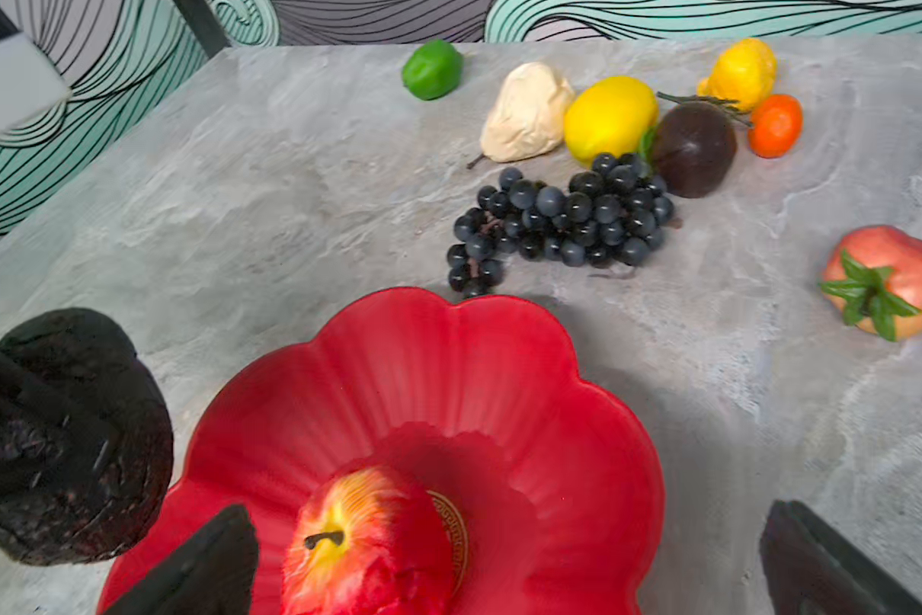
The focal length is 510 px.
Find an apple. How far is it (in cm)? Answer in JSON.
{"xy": [368, 562], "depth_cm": 20.4}
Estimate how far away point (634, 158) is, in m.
0.370
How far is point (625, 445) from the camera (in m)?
0.235
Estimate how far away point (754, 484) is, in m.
0.259
